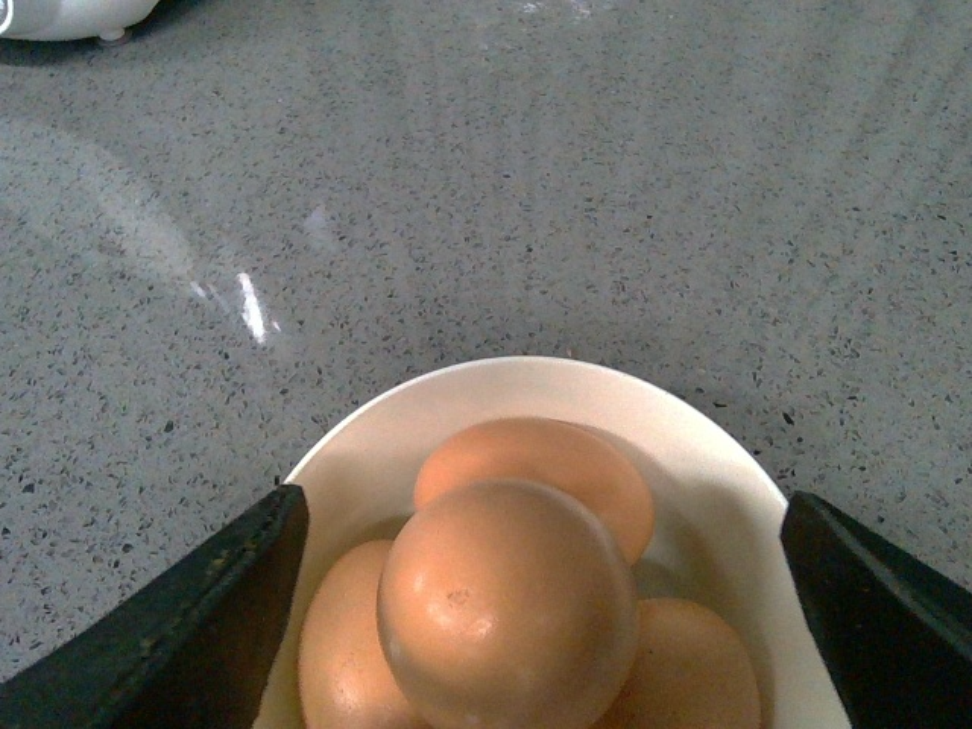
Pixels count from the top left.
Can the camera see the top egg right now? Reply YES or NO. -> YES
Q: how far are the fingertips from the bowl at x=702, y=483 in centimetres? If something is missing from the image, reply absent. -> about 5.3 centimeters
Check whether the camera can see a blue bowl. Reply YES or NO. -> NO
